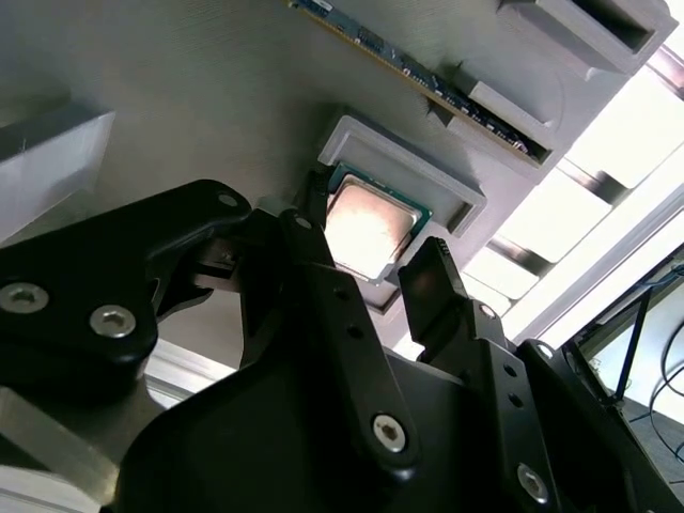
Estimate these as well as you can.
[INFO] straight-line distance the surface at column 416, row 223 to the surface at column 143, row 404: 0.11 m
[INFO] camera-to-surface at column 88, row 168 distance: 0.15 m
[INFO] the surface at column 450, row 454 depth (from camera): 0.07 m
